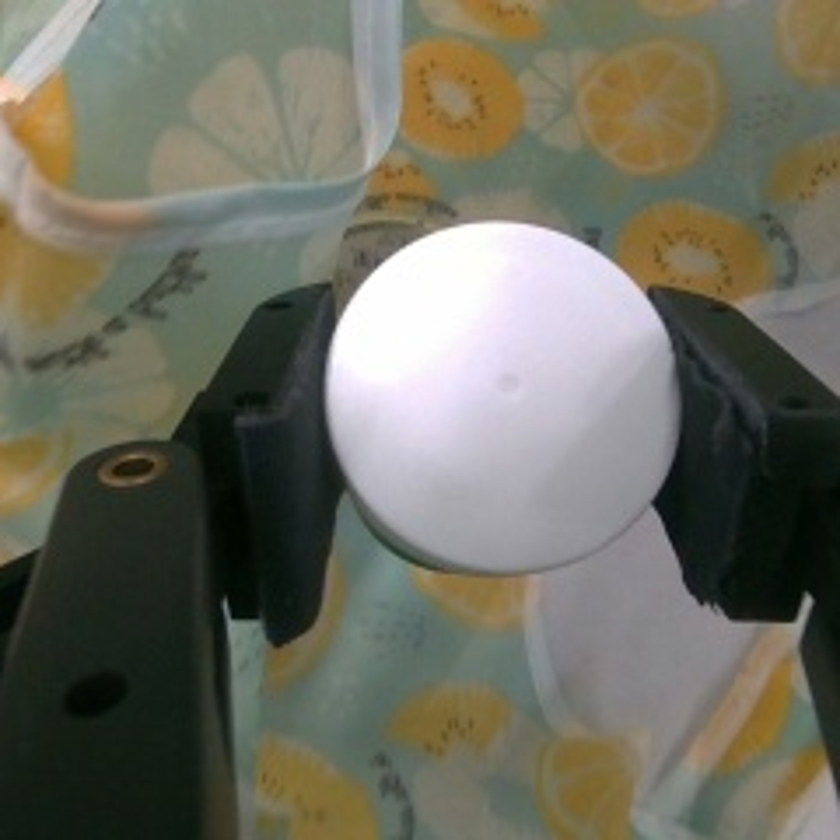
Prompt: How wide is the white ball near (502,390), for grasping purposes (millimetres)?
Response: roughly 38 millimetres

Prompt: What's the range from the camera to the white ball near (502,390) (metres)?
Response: I'd say 0.077 metres.

